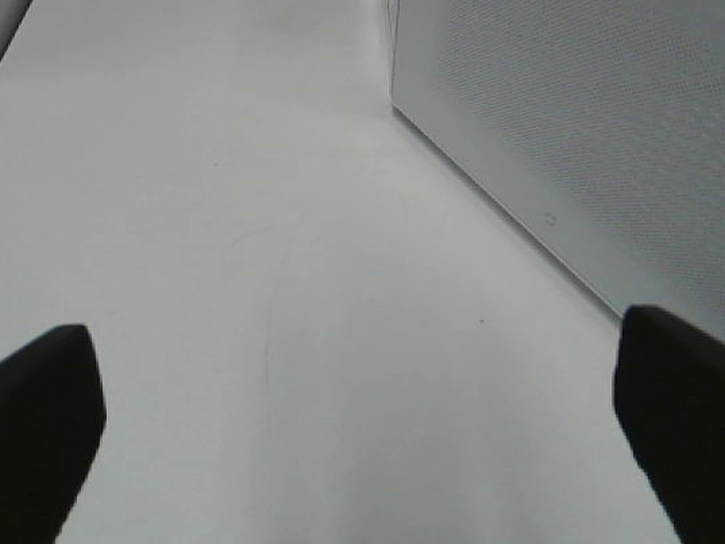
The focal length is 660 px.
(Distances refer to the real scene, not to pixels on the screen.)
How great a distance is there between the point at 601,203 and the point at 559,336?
8.9cm

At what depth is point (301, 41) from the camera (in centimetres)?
60.5

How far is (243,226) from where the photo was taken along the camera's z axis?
0.47 m

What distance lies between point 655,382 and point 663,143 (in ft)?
0.83

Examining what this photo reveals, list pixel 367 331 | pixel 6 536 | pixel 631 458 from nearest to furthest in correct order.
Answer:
pixel 6 536, pixel 631 458, pixel 367 331

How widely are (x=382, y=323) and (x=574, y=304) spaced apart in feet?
0.41

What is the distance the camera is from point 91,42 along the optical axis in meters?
0.60

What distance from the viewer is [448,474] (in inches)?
14.51

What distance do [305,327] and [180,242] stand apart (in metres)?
0.11

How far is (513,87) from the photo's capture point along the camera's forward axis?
402mm

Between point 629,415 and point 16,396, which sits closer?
point 16,396

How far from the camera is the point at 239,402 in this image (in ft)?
1.28

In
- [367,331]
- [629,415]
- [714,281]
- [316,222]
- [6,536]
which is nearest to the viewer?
[6,536]

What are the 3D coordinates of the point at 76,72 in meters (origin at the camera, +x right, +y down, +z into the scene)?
(-0.249, -0.174, 0.572)

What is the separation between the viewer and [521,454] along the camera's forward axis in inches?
14.81

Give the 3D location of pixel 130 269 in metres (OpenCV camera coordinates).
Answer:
(-0.155, -0.002, 0.446)

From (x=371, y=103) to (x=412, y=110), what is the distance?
0.05 m

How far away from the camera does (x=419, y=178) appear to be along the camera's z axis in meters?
0.50

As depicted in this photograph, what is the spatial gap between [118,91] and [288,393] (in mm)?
321

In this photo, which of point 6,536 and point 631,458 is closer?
point 6,536

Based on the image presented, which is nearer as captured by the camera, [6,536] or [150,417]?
[6,536]

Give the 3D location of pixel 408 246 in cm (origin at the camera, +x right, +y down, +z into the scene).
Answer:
(3.2, -1.8, 46.2)

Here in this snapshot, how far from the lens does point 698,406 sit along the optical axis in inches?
3.98
